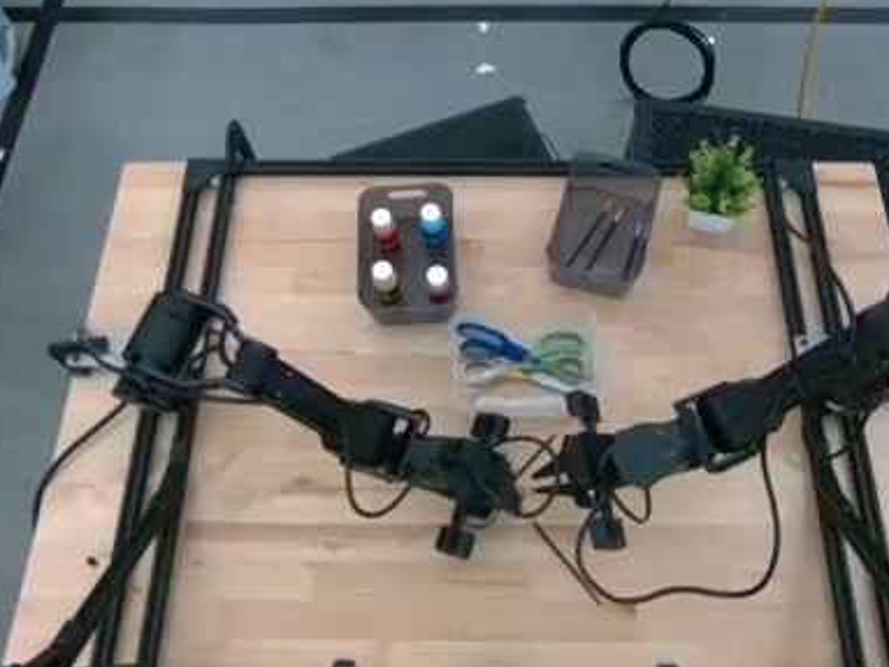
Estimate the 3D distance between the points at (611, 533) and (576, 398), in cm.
15.0
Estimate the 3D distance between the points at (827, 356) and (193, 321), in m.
0.602
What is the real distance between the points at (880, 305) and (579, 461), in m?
0.323
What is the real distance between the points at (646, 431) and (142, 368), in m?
0.479
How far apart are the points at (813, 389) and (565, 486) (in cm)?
28.2
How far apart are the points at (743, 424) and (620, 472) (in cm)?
13.6
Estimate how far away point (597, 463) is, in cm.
75.9
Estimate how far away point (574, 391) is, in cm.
84.8
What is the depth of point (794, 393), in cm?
72.2
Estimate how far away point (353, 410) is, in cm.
80.9
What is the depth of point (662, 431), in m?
0.716
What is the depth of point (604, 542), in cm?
77.0
